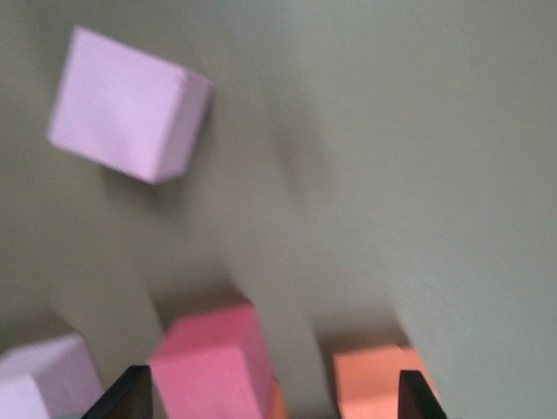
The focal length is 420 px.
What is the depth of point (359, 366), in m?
0.295
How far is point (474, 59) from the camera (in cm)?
26.7
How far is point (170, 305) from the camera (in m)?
0.309
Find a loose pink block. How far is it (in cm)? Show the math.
Pixel: (125, 119)
Endpoints: (60, 83), (196, 137)
Size in the image = √((196 − 60)² + (137 − 83)²) = 146 px
Actual size ≈ 8.2 cm
Distance = focal length × actual size ÷ size in the image = 420 × 8.2 ÷ 146 = 23.6 cm
